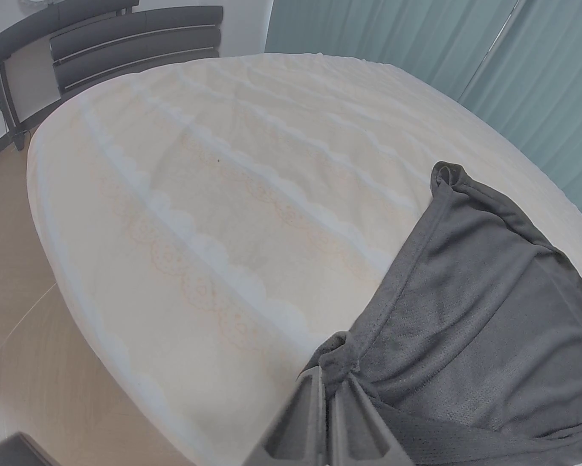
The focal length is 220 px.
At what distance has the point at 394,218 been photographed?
0.569ft

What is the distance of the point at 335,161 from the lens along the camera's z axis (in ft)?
0.68

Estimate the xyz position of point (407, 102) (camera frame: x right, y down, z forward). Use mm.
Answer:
(270, -329, 457)

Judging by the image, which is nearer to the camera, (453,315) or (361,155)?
(453,315)

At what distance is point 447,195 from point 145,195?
0.877ft

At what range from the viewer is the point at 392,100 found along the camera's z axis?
0.39 m

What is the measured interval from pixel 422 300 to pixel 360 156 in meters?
0.16

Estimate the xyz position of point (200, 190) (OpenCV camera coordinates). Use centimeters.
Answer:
(-6.5, -3.0, 15.5)

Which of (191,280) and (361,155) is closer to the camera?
(191,280)

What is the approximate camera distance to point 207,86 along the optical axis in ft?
0.93

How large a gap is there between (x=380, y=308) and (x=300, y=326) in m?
0.05

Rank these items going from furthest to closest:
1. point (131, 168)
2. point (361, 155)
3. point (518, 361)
1. point (361, 155)
2. point (131, 168)
3. point (518, 361)

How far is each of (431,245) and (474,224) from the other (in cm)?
8.2

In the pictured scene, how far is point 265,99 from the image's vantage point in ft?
0.91

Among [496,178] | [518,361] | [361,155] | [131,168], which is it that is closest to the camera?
[518,361]

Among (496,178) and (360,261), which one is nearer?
(360,261)

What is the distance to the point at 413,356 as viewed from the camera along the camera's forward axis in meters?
0.10

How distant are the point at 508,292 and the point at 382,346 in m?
0.15

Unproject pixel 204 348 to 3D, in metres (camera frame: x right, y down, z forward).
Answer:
(-0.044, 0.054, 0.096)

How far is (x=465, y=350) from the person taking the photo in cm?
10.2

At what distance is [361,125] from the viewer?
27.4 centimetres

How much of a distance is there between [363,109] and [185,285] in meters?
0.34

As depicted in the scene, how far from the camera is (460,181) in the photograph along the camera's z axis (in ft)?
0.67
